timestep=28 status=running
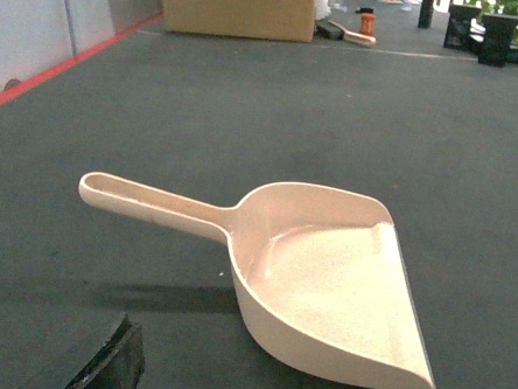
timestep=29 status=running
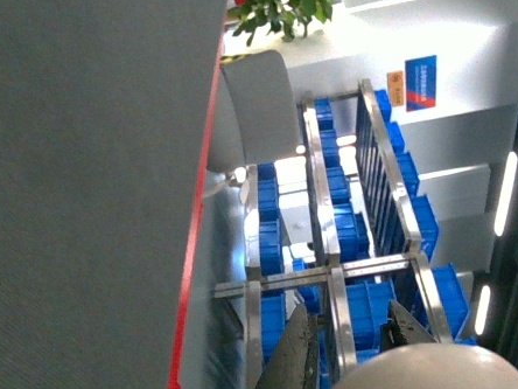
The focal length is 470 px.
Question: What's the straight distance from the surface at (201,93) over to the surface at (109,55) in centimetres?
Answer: That's roughly 32.6cm.

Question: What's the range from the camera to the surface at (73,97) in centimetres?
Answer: It's 38.9cm away.

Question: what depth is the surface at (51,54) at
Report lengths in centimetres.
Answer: 37.0cm or so.

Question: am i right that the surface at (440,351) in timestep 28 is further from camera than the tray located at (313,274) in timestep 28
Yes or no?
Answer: No.

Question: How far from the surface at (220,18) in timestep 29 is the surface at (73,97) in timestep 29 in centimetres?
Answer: Close to 74.9cm.

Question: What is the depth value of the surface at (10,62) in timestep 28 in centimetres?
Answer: The camera is 94.2cm from the surface at (10,62) in timestep 28.

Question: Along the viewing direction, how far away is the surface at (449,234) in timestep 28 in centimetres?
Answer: It's about 50.9cm away.

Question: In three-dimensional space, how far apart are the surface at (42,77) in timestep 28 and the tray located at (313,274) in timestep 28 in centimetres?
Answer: About 80.5cm, straight-line.

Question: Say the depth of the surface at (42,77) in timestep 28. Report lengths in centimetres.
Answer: Roughly 99.6cm from the viewpoint.

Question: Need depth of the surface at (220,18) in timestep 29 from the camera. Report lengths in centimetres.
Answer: Roughly 106.7cm from the viewpoint.

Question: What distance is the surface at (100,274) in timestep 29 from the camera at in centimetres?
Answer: The depth is 36.9cm.

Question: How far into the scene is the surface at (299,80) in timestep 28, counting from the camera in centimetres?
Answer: The depth is 105.2cm.

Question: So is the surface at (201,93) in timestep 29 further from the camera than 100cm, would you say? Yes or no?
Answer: No.

